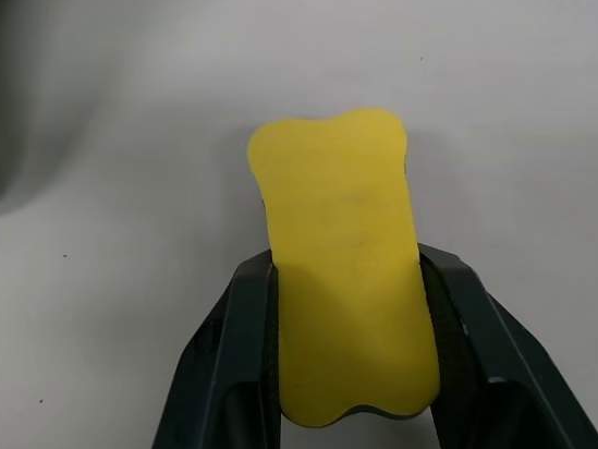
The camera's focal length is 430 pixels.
**Question:** How far away from the viewer does the yellow eraser at 341,245 sit?
**Answer:** 8.6 centimeters

**Question:** Of point 82,194 and point 374,250, which has the smaller depth?
**Answer:** point 374,250

**Question:** What is the distance between the camera and point 404,79?
**Answer:** 12.1 centimeters

**Question:** Point 566,438 vs point 436,376: is the first one nearer the camera? Yes or no?
**Answer:** yes

**Question:** So how far away from us is point 342,95 in this picture?
**Answer:** 11.9 centimeters

**Question:** How far does point 513,220 lie from the point of view of this shot?
**Answer:** 10.8 centimeters

**Question:** Work out how far point 404,79 is from the yellow eraser at 341,245.
**Answer:** 6.1 centimeters

